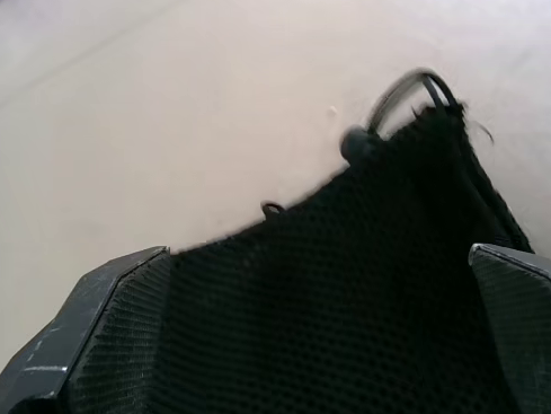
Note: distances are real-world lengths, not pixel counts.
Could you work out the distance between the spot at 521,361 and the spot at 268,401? 63 millimetres
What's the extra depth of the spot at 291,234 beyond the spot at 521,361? 56 millimetres
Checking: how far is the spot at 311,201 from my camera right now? 141 millimetres
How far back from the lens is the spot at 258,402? 116 millimetres
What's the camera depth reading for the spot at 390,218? 123 millimetres
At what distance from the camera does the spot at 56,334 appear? 63 millimetres
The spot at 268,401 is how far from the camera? 115 millimetres
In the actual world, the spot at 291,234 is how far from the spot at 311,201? 13 millimetres
